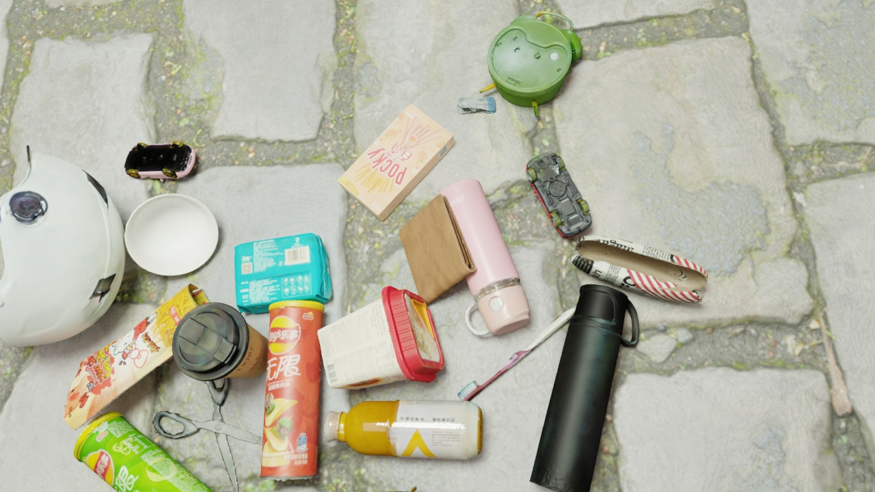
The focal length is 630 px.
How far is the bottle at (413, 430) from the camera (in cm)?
75.8
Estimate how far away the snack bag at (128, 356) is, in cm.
82.7
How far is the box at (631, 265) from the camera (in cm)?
78.3
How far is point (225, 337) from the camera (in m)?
0.733
